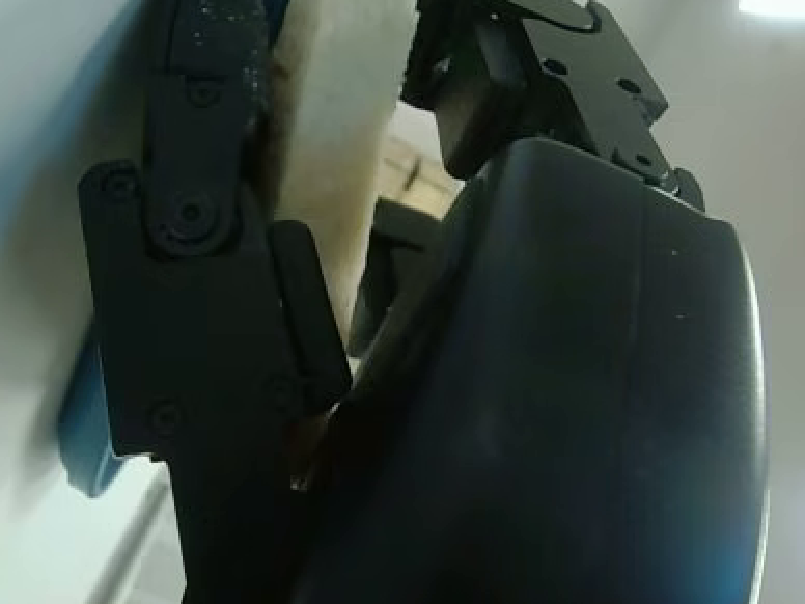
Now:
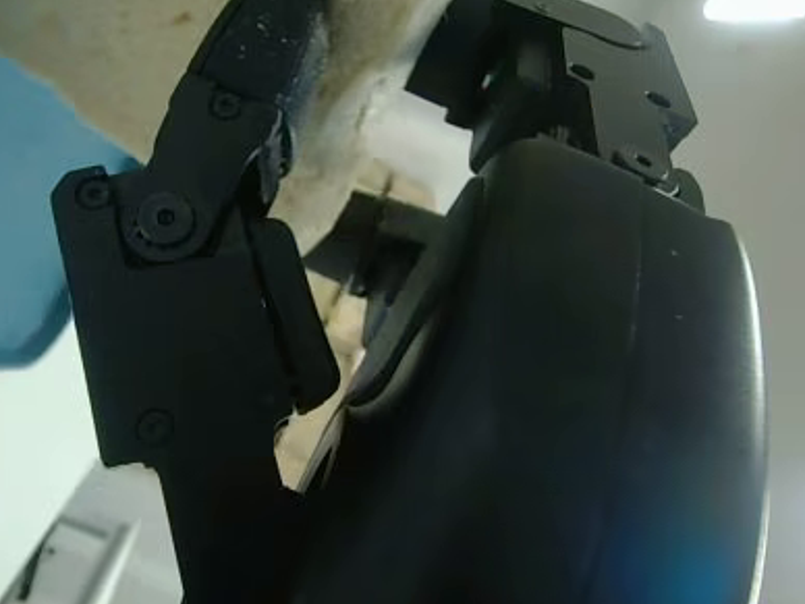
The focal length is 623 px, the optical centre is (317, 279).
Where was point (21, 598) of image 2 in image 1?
hidden
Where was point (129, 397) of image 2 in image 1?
on the gripper
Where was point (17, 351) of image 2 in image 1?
hidden
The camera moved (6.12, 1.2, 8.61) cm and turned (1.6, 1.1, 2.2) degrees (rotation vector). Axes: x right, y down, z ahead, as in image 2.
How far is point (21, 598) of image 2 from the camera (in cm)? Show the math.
Match in image 1: hidden, so can't triangulate
Estimated depth ≈ 332.9 cm
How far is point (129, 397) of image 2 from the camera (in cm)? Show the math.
Match in image 1: it moves with the camera, so can't triangulate
Estimated depth ≈ 7.5 cm
